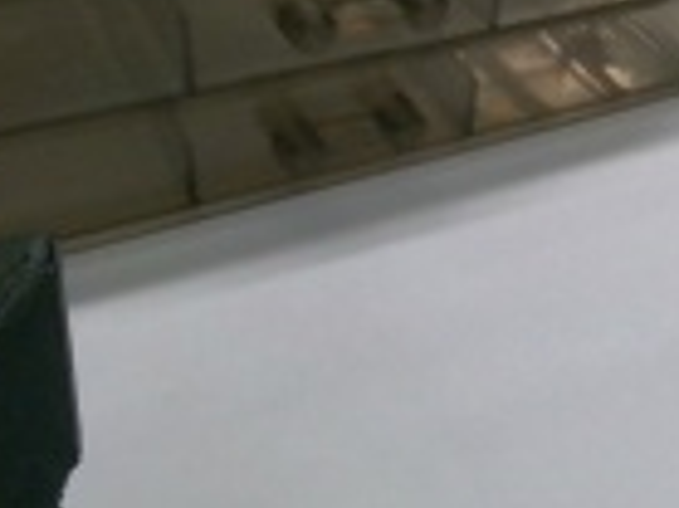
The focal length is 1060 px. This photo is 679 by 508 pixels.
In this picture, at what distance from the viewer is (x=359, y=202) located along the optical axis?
254 mm

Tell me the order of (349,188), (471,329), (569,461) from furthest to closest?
(349,188), (471,329), (569,461)

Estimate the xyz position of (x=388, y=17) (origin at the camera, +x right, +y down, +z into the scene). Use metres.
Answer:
(0.011, -0.050, 0.223)

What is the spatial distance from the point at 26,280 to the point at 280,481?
0.388 ft

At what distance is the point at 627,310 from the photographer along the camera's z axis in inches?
9.06

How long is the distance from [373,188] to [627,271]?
0.209 feet

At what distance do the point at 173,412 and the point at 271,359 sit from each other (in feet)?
0.075

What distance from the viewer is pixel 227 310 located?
0.751 feet

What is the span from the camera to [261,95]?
0.771 ft

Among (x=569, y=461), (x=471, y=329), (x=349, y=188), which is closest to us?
(x=569, y=461)

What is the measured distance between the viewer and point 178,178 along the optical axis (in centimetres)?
24.1

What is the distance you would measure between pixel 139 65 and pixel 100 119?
1.6 cm

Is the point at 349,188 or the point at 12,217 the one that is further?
the point at 349,188

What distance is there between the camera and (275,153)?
0.247m

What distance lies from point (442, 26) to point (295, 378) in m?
0.083

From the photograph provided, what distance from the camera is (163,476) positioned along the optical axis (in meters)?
0.199

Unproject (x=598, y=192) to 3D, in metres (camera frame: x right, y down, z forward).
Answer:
(0.065, -0.015, 0.259)

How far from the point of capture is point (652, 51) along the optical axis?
0.895 ft

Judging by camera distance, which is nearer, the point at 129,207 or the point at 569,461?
the point at 569,461

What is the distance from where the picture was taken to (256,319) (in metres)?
0.227

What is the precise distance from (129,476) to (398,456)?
5.0 cm

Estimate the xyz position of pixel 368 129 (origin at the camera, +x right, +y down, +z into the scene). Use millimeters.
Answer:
(7, -30, 252)
